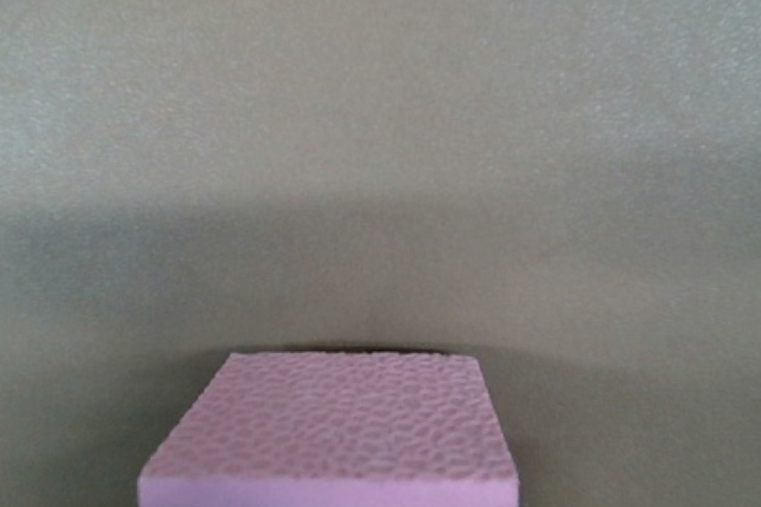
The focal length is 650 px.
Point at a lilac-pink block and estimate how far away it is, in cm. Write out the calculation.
Location: (308, 457)
Edge pixels: (147, 464), (511, 458)
Size in pixels = √((511 − 147)² + (464 − 458)²) = 364 px
Physical size ≈ 5.9 cm
Distance = focal length × physical size / size in pixels = 650 × 5.9 / 364 = 10.5 cm
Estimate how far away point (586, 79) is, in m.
0.160
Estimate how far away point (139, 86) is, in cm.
16.9
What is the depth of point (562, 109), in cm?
16.1
